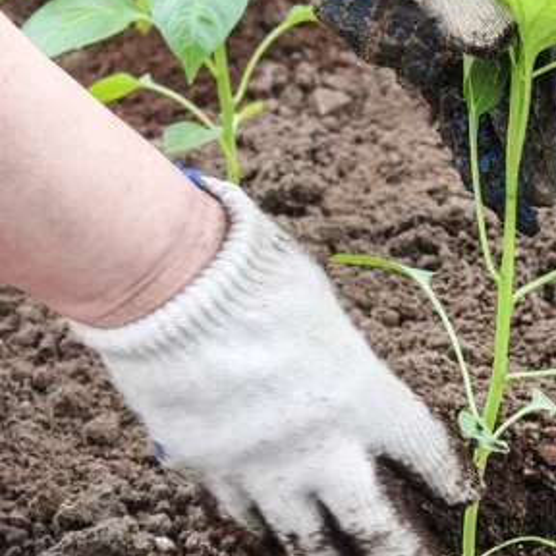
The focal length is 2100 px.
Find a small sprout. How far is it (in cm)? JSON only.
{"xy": [186, 33], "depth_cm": 105.6}
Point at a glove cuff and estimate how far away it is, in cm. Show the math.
Position in the image: (209, 288)
Edge pixels: (111, 360), (278, 226)
Apparent span = √((278 − 111)² + (360 − 226)²) = 214 px
True span ≈ 9.4 cm
Depth = focal length × true span ÷ apparent span = 2100 × 9.4 ÷ 214 = 92.2 cm
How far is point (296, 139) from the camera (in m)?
1.367
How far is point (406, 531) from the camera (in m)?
0.986
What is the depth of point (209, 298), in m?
0.916
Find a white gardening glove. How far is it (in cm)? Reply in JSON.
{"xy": [290, 416], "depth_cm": 94.7}
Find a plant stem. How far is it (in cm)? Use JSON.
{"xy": [502, 290], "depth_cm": 95.5}
